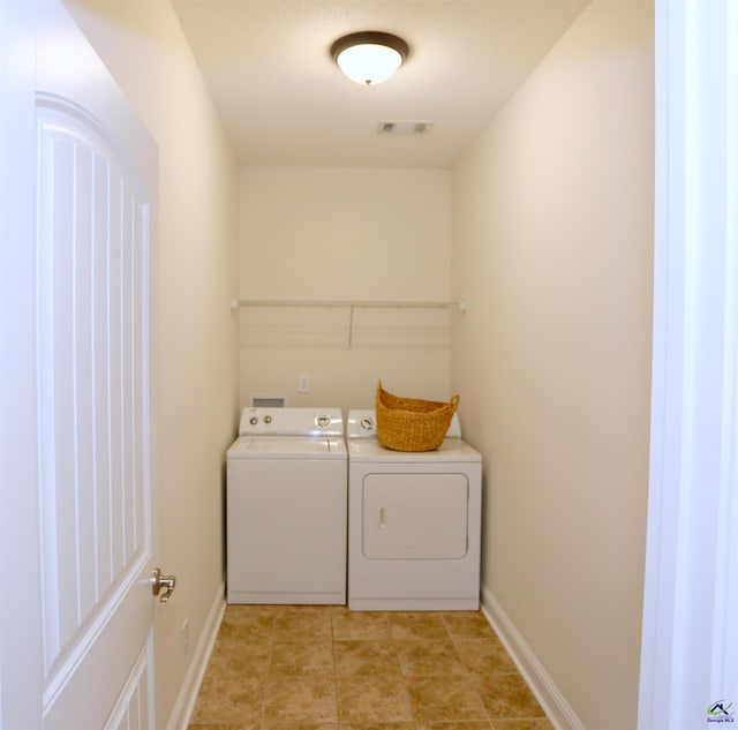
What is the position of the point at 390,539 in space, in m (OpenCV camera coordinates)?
(0.10, 0.83, 2.93)

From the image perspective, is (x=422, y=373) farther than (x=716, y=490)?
Yes

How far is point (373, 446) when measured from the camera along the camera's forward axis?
3.15m

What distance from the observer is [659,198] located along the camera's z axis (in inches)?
27.2

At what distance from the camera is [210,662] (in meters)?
2.45

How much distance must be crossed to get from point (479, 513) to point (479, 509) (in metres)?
0.02

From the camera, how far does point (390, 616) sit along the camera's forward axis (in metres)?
2.89

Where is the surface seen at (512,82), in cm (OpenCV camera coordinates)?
(57, -111, 242)

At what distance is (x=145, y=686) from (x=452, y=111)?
8.10 ft

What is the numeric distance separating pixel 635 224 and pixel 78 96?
4.33 ft

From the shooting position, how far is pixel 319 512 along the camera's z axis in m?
2.96

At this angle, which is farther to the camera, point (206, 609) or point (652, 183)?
point (206, 609)

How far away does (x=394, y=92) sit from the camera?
8.27ft

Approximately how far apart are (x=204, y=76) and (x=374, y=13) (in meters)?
0.80

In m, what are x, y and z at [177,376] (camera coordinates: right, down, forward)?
(-0.59, 0.04, 1.89)

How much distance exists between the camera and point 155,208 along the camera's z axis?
4.13 feet

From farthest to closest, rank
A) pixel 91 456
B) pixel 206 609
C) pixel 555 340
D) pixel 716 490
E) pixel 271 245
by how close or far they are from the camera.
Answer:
pixel 271 245, pixel 206 609, pixel 555 340, pixel 91 456, pixel 716 490

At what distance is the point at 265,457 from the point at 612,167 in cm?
196

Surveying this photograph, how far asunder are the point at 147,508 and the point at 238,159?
2703mm

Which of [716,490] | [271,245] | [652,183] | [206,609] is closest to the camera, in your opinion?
[716,490]

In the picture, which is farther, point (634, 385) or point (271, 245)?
point (271, 245)

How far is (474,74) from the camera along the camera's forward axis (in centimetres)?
234

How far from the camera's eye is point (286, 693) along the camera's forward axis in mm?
2256
